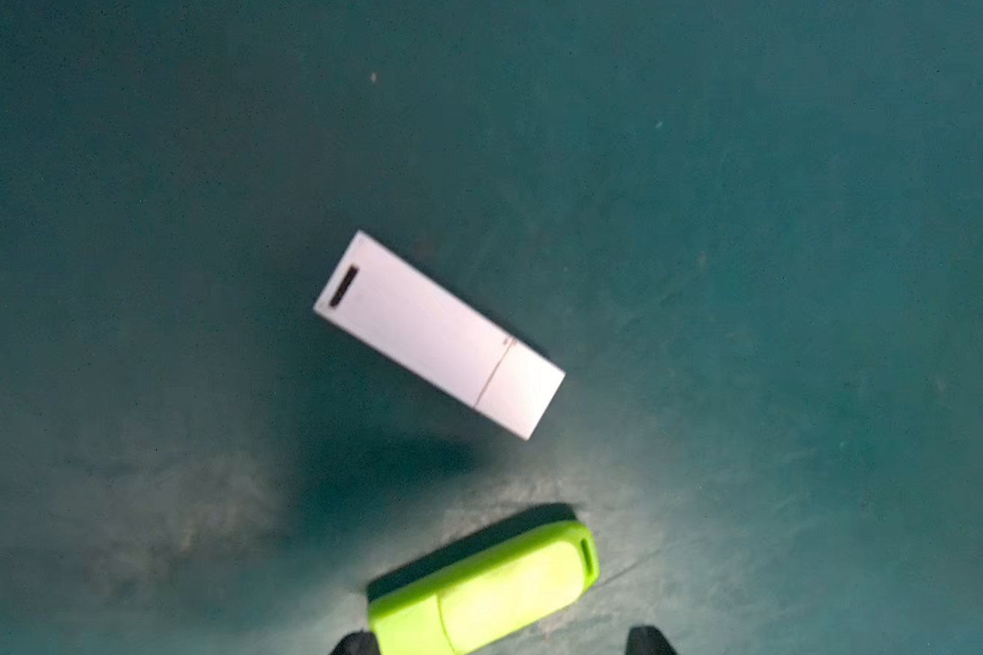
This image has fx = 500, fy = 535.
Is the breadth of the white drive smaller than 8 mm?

no

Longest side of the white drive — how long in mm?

Estimated 57 mm.

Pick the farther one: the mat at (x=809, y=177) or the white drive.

That's the mat.

